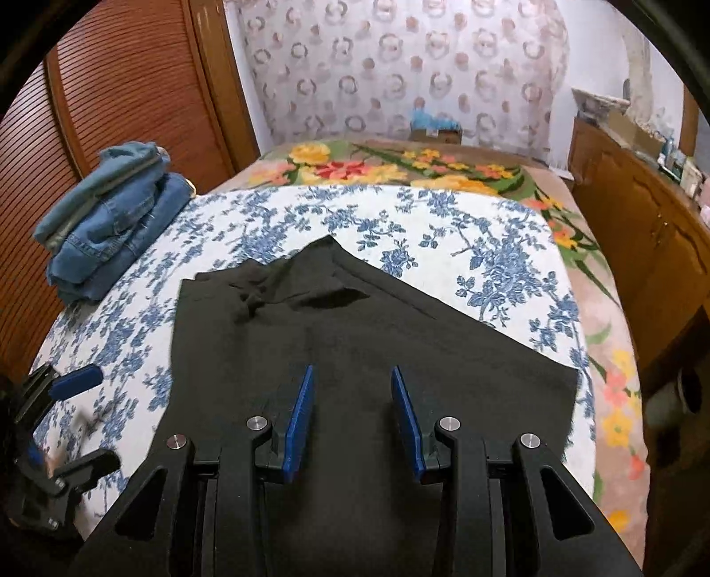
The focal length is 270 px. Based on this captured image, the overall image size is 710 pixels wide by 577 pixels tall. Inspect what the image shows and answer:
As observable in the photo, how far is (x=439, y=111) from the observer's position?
4.732ft

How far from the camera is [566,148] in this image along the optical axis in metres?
1.238

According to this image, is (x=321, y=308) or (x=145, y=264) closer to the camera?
(x=321, y=308)

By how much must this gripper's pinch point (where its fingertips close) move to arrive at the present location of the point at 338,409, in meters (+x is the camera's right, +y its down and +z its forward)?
(-0.009, 0.021, 0.012)

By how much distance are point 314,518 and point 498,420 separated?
0.111m

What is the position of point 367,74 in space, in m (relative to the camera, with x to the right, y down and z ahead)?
(0.095, -1.519, 1.366)

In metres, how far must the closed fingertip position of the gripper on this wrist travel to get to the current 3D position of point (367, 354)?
0.037

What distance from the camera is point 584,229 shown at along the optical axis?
0.634 m

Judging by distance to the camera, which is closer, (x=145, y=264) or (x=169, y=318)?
(x=169, y=318)

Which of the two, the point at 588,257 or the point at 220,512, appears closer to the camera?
the point at 220,512

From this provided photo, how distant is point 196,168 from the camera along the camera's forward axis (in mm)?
965

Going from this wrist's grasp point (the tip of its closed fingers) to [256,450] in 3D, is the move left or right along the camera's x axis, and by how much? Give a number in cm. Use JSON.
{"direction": "left", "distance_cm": 2.9}

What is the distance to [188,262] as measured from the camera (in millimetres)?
269

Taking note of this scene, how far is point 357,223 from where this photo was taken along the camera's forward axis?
0.297 m

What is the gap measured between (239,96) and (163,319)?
2116mm

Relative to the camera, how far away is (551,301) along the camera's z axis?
199 mm

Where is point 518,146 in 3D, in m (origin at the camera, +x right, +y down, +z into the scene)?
(1.112, -1.053, 1.393)

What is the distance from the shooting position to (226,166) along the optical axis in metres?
1.128

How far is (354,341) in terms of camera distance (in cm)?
17.2

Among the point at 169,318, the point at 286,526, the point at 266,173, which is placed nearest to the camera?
the point at 286,526

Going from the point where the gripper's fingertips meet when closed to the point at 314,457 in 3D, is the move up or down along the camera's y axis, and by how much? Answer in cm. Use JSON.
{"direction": "down", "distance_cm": 4.1}

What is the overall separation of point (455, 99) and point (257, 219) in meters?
1.773

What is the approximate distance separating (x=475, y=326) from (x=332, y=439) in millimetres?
122

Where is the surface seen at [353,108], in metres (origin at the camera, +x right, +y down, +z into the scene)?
(-0.002, -1.365, 1.591)

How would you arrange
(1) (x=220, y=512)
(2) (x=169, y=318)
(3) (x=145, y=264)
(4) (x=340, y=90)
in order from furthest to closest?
(4) (x=340, y=90), (3) (x=145, y=264), (2) (x=169, y=318), (1) (x=220, y=512)

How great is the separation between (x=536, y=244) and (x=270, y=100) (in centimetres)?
222.6

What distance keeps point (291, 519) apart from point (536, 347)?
0.198 meters
